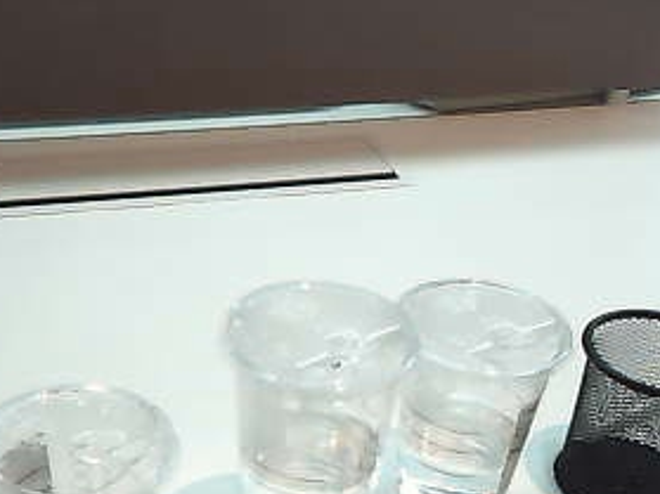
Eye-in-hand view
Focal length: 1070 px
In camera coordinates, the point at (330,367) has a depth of 0.50 meters.
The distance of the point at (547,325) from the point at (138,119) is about 0.60 meters.
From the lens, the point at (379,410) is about 0.50 meters away.
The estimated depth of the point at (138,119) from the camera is 1.07 meters.
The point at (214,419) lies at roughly 0.68 meters from the camera.
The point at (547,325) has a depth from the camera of 0.58 meters.
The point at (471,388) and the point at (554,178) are 0.55 meters apart.
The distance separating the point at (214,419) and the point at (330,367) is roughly 0.21 meters.
